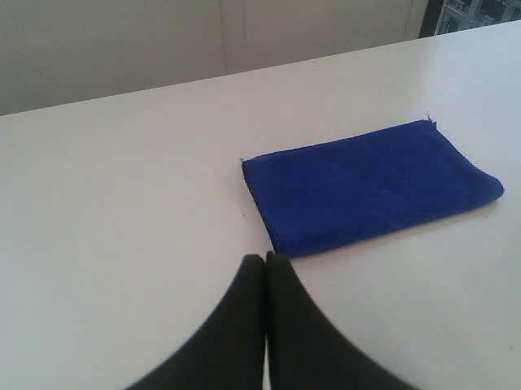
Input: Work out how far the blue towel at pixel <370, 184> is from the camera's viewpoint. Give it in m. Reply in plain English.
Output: The blue towel at pixel <370, 184> has a depth from the camera of 0.508 m.
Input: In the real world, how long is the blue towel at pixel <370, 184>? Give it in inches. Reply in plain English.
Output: Measured end to end, the blue towel at pixel <370, 184> is approximately 11.2 in.
